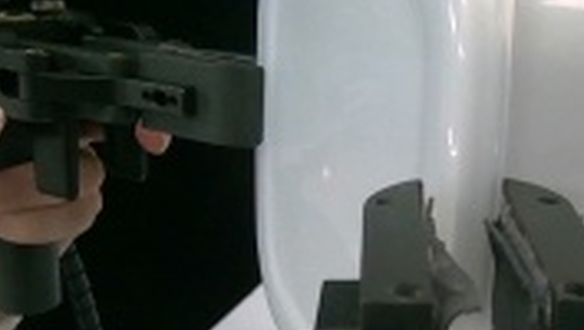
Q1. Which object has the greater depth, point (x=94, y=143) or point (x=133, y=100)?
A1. point (x=94, y=143)

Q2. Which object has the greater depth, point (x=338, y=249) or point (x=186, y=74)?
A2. point (x=186, y=74)

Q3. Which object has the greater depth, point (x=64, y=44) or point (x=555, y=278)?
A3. point (x=64, y=44)

